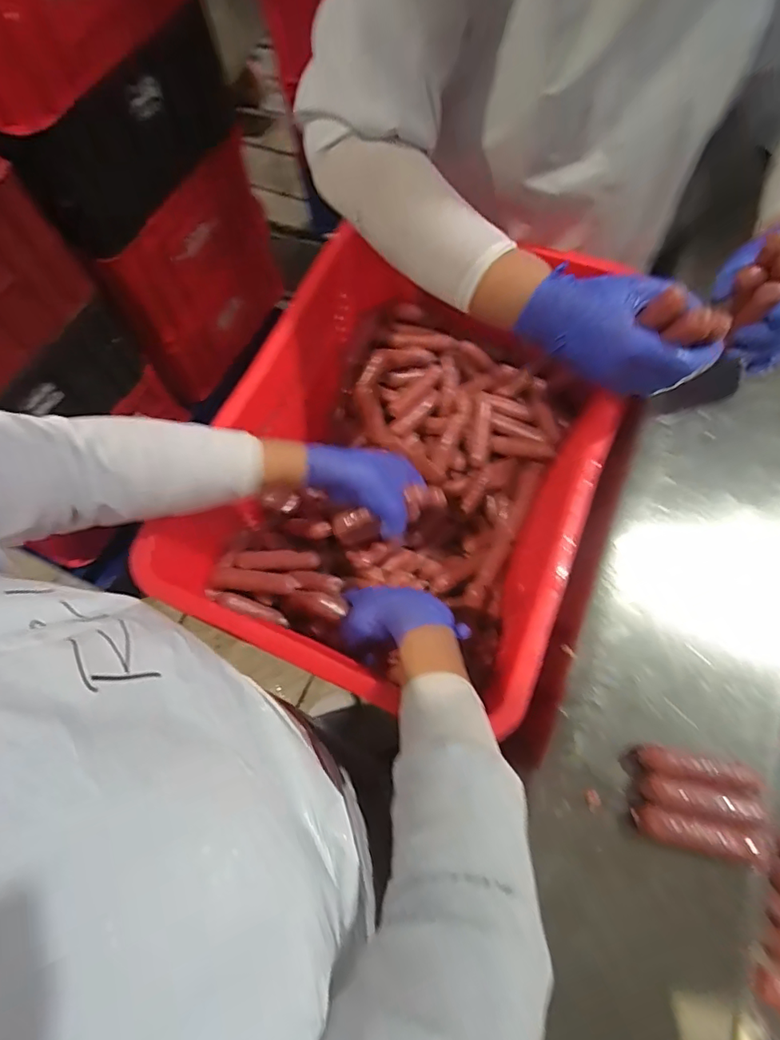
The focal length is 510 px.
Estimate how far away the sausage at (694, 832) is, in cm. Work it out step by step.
Endpoints: (633, 819), (773, 849)
Physical size ≈ 10.4 cm
Size in pixels = √((773 - 633)² + (849 - 819)²) = 143 px
Distance = focal length · physical size / size in pixels = 510 · 10.4 / 143 = 37.1 cm
